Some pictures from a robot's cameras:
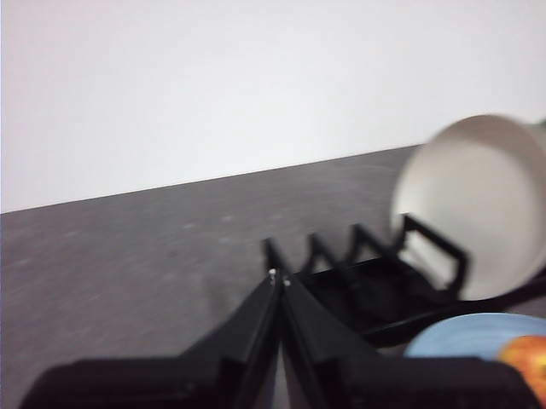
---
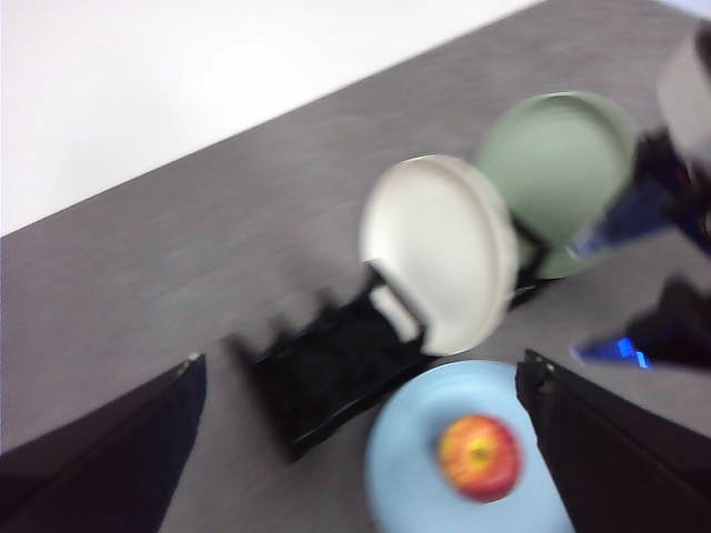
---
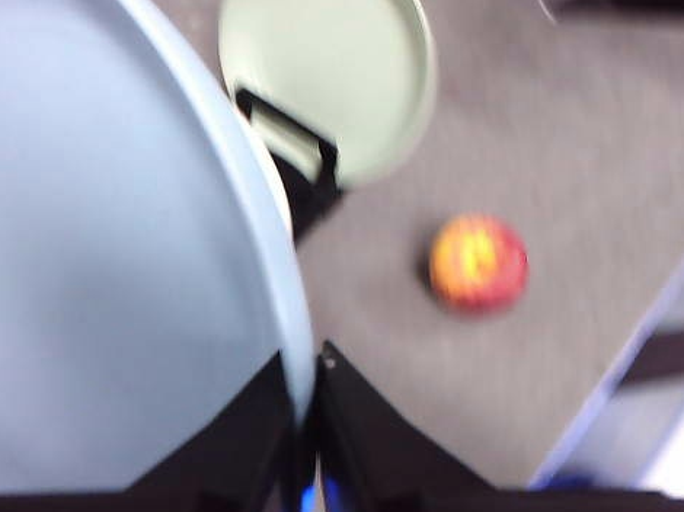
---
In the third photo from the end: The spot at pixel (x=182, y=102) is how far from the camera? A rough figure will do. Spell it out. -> seven hundred forty-six millimetres
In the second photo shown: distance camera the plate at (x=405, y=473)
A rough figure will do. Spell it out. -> four hundred eighty-six millimetres
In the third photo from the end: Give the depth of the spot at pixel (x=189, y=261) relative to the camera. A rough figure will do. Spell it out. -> five hundred thirty-seven millimetres
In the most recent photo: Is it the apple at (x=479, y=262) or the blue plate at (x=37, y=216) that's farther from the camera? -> the apple
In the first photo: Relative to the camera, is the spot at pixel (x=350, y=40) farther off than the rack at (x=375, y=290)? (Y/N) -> Y
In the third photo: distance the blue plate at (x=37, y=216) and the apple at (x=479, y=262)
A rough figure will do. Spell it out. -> three hundred sixty-six millimetres
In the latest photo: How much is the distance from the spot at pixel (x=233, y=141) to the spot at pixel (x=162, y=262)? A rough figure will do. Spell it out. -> forty-four millimetres
